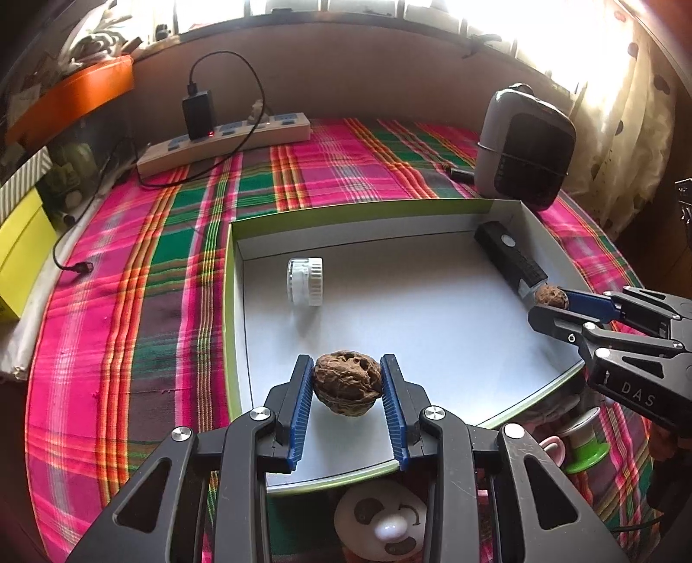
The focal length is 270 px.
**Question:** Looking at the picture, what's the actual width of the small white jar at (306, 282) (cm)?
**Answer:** 1.9 centimetres

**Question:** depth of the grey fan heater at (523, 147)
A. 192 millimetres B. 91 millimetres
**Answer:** A

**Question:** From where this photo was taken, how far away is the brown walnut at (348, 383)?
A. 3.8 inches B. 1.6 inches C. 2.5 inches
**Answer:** A

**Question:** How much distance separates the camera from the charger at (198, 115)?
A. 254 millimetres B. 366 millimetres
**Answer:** A

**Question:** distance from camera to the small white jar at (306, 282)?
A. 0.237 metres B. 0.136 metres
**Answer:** B

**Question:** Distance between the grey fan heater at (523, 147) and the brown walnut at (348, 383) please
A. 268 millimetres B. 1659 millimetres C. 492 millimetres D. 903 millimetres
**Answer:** A

